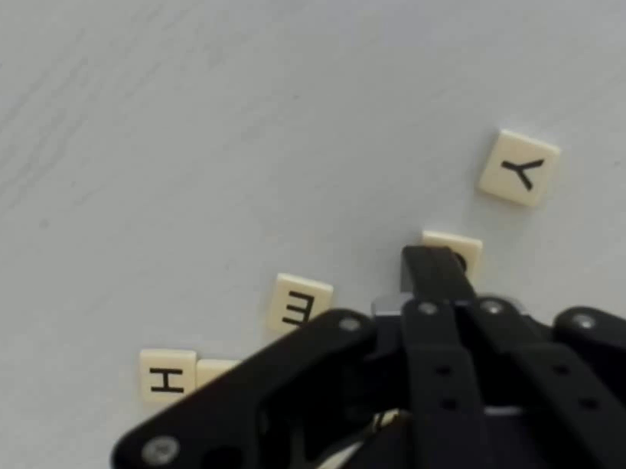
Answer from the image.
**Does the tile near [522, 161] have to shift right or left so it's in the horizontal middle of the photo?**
left

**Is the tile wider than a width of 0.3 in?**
yes

